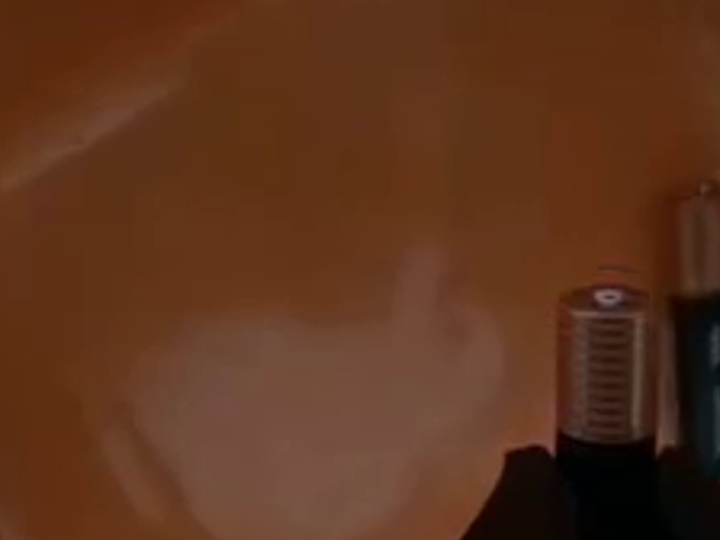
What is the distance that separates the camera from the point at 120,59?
0.15 metres

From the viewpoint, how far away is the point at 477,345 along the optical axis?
157 mm

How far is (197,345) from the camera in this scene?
6.45 inches

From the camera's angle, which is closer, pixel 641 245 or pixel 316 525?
pixel 641 245

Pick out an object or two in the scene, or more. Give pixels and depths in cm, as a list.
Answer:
- slimmer battery [705,329]: 14.6 cm

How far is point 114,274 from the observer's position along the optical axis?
6.46 inches

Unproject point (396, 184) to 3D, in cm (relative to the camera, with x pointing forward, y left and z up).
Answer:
(15.3, -0.6, 1.2)

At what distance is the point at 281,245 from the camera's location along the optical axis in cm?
15.9

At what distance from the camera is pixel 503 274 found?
0.504ft

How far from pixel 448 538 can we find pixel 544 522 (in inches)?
3.32

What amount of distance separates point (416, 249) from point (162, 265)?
1.52 inches

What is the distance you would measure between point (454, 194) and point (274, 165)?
27mm

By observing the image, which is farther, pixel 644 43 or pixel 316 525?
pixel 316 525

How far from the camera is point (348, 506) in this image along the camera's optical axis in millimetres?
168

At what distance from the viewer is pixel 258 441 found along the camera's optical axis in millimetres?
168

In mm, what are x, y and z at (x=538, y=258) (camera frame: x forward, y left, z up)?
(152, -26, 2)

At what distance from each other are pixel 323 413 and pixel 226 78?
52 mm
